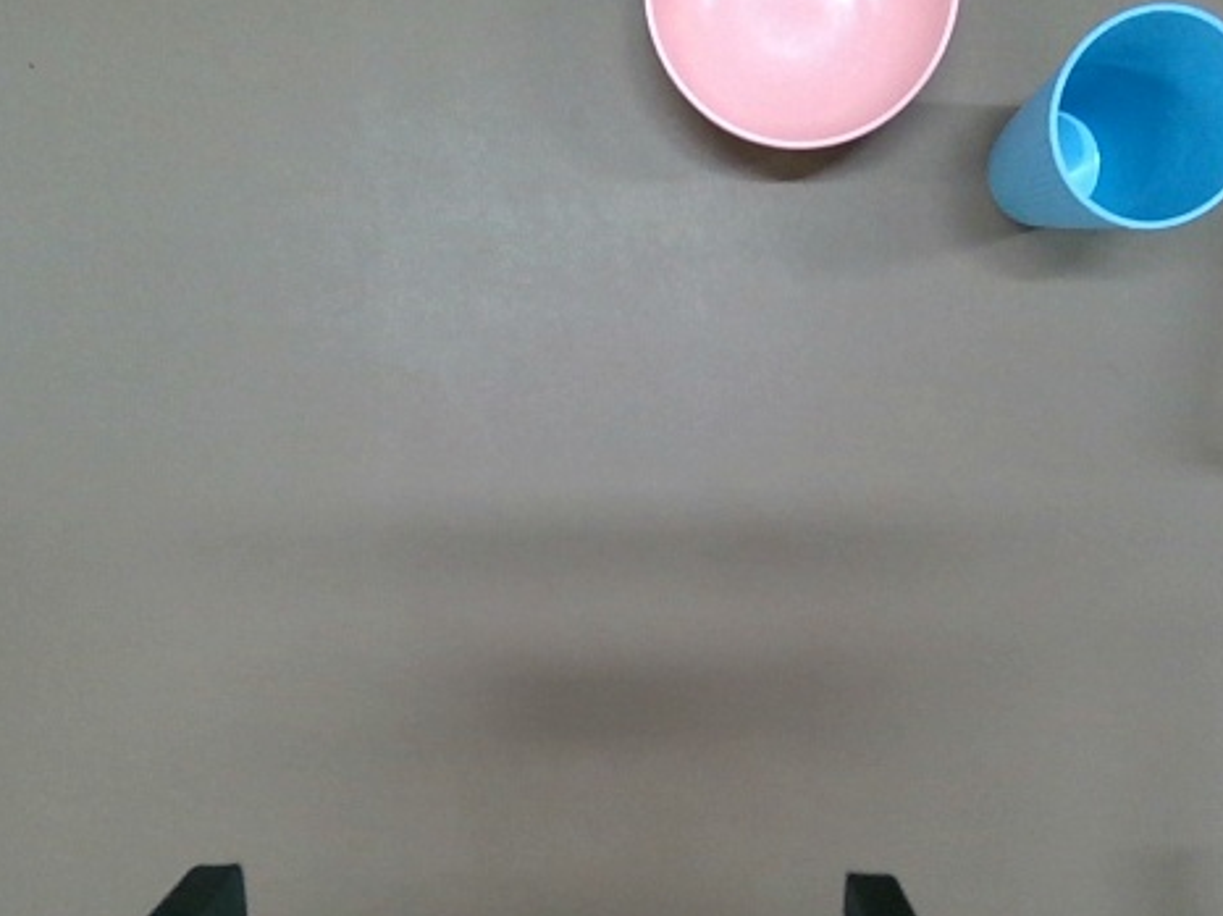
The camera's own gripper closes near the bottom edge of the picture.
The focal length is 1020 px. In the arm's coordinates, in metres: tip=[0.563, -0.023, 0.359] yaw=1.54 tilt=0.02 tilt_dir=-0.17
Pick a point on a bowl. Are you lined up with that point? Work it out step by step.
Bowl: pixel (804, 6)
Where the gripper would land: (594, 547)
Offset right in the image ≈ 0.101 m
Offset up in the image ≈ 0.256 m
Image right, in the arm's axes = (cos(yaw), sin(yaw)) = (cos(1.54), sin(1.54)) = (0.031, 1.000)
Image up, in the arm's axes = (-sin(yaw), cos(yaw)) = (-1.000, 0.031)
Move = offset right × image right + offset up × image up = 0.101 × (0.031, 1.000) + 0.256 × (-1.000, 0.031) = (-0.253, 0.109) m
New position = tip + move = (0.563, -0.023) + (-0.253, 0.109) = (0.310, 0.086) m
Distance to move = √((-0.253)² + 0.109²) = 0.275 m
Lined up (within 0.02 m)? 0.275 ≥ 0.02, so no
